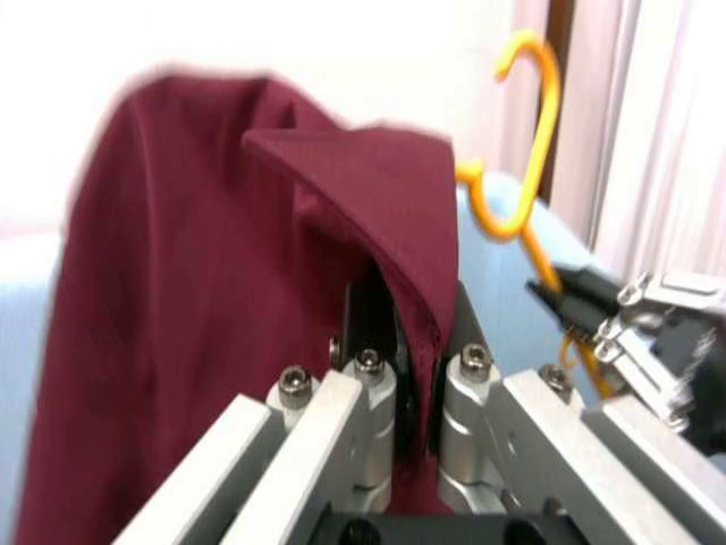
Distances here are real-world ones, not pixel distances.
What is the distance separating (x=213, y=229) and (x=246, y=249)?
15 mm

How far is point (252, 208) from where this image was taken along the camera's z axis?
15.8cm

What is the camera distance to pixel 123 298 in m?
0.156

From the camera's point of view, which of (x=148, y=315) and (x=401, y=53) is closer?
(x=148, y=315)

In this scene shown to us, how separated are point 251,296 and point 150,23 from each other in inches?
21.48

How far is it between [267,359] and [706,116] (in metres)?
1.028

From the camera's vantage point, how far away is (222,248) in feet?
0.516

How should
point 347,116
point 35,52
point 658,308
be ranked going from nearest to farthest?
point 658,308, point 35,52, point 347,116

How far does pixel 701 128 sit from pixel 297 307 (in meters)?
1.014

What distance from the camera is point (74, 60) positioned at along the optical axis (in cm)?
51.8

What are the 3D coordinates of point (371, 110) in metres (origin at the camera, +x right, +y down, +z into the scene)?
(0.024, -0.241, 0.720)

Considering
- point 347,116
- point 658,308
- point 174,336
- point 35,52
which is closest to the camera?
point 174,336

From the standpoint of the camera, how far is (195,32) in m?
0.567

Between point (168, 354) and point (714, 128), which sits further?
point (714, 128)

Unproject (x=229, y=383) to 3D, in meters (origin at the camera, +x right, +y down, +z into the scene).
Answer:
(-0.057, 0.035, 0.160)

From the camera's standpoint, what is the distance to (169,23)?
1.808 ft

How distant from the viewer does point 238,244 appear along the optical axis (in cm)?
15.8

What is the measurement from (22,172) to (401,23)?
63.7cm

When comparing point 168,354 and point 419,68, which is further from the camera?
point 419,68

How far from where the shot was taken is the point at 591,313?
0.258 m

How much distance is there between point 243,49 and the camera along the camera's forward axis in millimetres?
601

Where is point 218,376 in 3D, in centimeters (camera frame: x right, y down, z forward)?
(-6.1, 3.3, 16.0)

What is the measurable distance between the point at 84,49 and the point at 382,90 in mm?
480
